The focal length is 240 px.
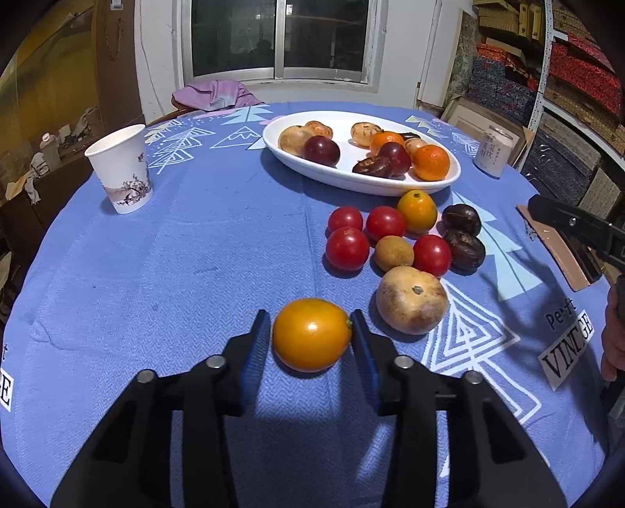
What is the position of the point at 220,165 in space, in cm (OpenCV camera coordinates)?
(-11.1, -11.6, 27.2)

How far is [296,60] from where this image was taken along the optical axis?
41.03 inches

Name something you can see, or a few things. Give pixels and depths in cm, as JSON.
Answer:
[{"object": "pale brown fruit", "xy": [412, 299], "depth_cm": 12.2}, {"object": "yellow-orange fruit", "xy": [310, 340], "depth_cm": 10.0}, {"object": "paper cup", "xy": [120, 172], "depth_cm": 17.2}, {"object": "white oval plate", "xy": [390, 186], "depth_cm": 19.0}, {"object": "blue tablecloth", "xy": [195, 274], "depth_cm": 15.8}]

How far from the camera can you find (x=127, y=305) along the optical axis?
0.132 meters

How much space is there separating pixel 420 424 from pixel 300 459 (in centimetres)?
7.3

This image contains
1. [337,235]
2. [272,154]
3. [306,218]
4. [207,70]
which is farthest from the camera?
[207,70]

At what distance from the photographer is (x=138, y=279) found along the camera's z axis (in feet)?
0.488

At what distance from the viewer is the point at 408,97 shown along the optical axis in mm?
1187

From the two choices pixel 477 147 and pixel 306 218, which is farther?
pixel 477 147

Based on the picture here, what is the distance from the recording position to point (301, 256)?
0.573 ft

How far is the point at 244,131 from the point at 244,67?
3.765ft

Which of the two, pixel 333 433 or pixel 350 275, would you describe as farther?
pixel 350 275

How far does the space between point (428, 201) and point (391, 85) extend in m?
1.436

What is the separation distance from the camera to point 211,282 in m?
0.154

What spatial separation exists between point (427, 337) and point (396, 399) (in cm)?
8.8

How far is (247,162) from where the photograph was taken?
0.275m

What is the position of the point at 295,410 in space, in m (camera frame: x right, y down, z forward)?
(-0.007, 0.077, 0.103)

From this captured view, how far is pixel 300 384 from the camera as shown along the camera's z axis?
114mm
